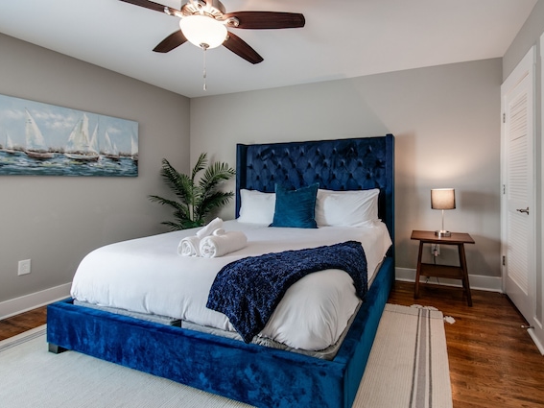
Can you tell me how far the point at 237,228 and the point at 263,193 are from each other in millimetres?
767

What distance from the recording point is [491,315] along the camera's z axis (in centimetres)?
263

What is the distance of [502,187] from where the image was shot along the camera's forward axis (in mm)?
3104

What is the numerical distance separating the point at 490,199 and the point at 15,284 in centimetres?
471

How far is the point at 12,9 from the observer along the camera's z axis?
243cm

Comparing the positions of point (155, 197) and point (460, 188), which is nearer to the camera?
point (460, 188)

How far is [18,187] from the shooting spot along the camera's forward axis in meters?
2.95

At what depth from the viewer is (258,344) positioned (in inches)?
61.1

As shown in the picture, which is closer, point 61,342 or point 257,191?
point 61,342

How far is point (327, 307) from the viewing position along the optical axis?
143 centimetres

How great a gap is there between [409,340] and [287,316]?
1.25 m

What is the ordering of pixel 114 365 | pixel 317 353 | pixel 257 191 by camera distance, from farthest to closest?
pixel 257 191 > pixel 114 365 > pixel 317 353

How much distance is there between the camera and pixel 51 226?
3.21 metres

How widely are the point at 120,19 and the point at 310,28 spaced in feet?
5.02

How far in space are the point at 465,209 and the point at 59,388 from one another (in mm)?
3746

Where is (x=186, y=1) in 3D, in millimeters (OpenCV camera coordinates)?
(-502, -1195, 1871)

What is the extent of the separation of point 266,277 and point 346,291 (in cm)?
45

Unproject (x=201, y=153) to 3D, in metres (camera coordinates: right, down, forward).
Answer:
(-1.07, -0.78, 4.84)

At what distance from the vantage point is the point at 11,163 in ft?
9.38

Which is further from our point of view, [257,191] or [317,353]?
[257,191]

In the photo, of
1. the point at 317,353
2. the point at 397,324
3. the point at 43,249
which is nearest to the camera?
the point at 317,353

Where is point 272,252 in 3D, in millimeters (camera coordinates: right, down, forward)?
(2, 316, 2064)

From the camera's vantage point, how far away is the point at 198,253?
1906 millimetres
